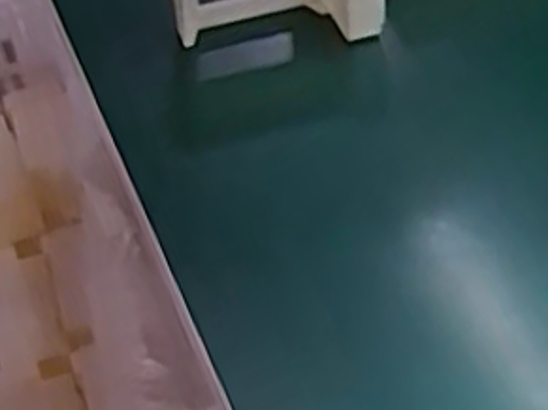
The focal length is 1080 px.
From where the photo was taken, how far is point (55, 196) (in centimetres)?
91.3

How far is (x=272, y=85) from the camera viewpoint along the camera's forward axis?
0.592 m

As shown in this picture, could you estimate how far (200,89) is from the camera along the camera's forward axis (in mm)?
594

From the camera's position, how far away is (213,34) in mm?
615

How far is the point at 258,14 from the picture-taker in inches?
24.07

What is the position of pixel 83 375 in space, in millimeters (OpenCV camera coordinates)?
(-142, 127, 811)

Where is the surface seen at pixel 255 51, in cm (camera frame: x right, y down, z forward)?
(-1.1, -8.7, 60.7)

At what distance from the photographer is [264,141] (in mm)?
565

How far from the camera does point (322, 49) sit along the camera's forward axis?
60.3cm

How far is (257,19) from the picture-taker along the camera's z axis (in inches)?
24.25

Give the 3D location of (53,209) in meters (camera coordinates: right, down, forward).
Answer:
(-0.186, 0.004, 0.910)

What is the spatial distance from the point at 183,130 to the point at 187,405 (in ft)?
0.499

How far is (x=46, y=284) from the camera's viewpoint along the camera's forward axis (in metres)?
0.886
